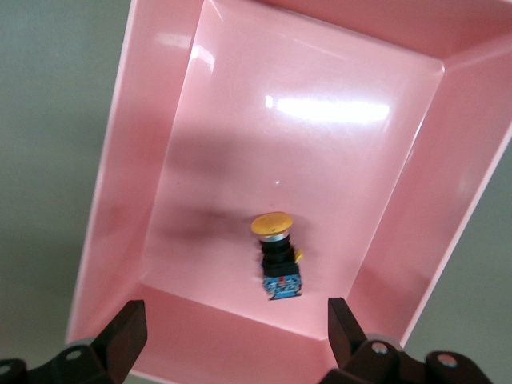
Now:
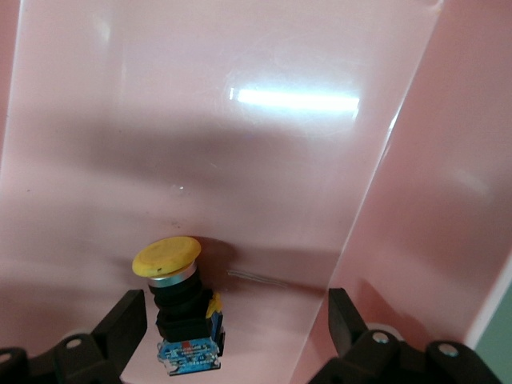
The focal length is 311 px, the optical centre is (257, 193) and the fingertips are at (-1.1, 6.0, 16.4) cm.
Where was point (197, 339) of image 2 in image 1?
[289, 276]
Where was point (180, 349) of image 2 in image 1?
[277, 282]
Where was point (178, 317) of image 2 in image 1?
[279, 261]
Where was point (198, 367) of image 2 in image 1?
[287, 294]
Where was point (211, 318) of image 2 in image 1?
[297, 263]
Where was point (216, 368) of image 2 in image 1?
[298, 295]
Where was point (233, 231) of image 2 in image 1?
[309, 210]
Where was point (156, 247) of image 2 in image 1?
[263, 219]
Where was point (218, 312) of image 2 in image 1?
[300, 260]
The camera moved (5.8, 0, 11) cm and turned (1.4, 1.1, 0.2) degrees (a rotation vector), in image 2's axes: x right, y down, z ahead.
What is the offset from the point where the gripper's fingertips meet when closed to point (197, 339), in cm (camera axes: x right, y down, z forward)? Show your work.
In image 1: (289, 276)
Lens distortion: small
Without the rotation = (289, 276) rotated by (-1.4, -1.1, -0.2) degrees = (283, 284)
Parallax in x = 283 − 197 = 86 px
Pixels from centre = 283 − 257 = 26 px
Depth = (focal length × move right − pixels from centre × move ahead) ÷ parallax = (311 × 5.8 − 26 × 11) ÷ 86 = (1803.8 − 286) ÷ 86 = 1517.8 ÷ 86 = 17.6 cm
Right of the camera ≈ -3.5 cm
Down from the camera ≈ 8.4 cm
Offset = (right, down, depth) − fingertips = (-3.5, 8.4, 17.6) − (-1.1, 6.0, 16.4) = (-2.4, 2.4, 1.2) cm
If I closed now, would that point be between the fingertips? no
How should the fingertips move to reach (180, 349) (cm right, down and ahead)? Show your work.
In image 1: (277, 282)
Lens distortion: small
Without the rotation = (277, 282) rotated by (-1.4, -1.1, -0.2) degrees = (271, 290)
Parallax in x = 271 − 180 = 91 px
Pixels from centre = 271 − 257 = 14 px
Depth = (focal length × move right − pixels from centre × move ahead) ÷ parallax = (311 × 5.8 − 14 × 11) ÷ 91 = (1803.8 − 154) ÷ 91 = 1649.8 ÷ 91 = 18.1 cm
Right of the camera ≈ -4.6 cm
Down from the camera ≈ 9.2 cm
Offset = (right, down, depth) − fingertips = (-4.6, 9.2, 18.1) − (-1.1, 6.0, 16.4) = (-3.5, 3.2, 1.7) cm
If I closed now, would that point be between the fingertips? no
